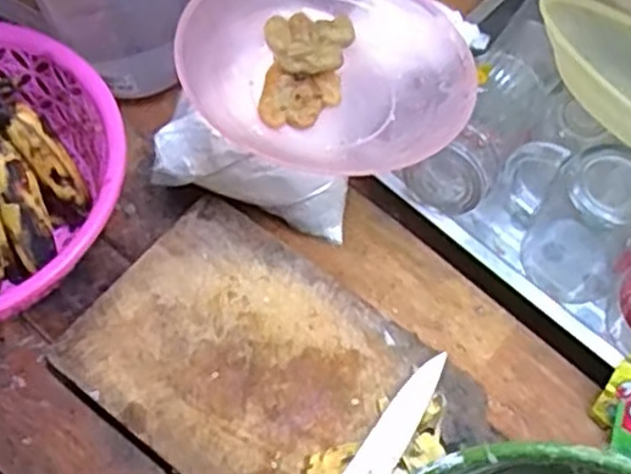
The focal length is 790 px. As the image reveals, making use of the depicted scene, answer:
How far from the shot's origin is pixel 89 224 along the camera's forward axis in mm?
542

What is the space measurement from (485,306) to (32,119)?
1.194 ft

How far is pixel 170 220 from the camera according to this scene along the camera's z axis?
0.632 metres

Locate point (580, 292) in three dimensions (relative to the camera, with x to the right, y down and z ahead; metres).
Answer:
(0.210, 0.044, 0.614)

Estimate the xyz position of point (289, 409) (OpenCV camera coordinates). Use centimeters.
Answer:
(-1.8, 12.3, 56.0)

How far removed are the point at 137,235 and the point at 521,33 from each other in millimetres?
366

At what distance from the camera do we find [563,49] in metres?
0.581

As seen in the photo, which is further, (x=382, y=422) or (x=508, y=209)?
(x=508, y=209)

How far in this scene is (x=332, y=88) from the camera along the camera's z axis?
593 mm

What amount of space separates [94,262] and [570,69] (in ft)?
1.277

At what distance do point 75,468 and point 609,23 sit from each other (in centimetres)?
52.7

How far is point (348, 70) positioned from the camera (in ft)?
2.056

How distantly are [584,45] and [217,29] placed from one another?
29.3 cm

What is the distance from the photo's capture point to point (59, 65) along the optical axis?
0.616 metres

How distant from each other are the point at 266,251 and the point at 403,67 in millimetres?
182

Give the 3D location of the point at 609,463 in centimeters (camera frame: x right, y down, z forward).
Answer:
(14.3, 11.0, 37.6)

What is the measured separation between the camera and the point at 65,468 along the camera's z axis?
55.2cm

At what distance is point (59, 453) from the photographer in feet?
1.823

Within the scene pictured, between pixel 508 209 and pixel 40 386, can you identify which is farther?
pixel 508 209

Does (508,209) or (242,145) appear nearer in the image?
(242,145)

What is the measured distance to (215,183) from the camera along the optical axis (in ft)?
1.980
